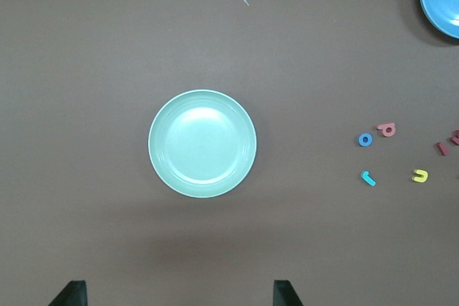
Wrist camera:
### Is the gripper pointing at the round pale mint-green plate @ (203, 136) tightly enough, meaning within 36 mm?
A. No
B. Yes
A

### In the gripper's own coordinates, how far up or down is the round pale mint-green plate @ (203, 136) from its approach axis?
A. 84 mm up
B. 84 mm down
A

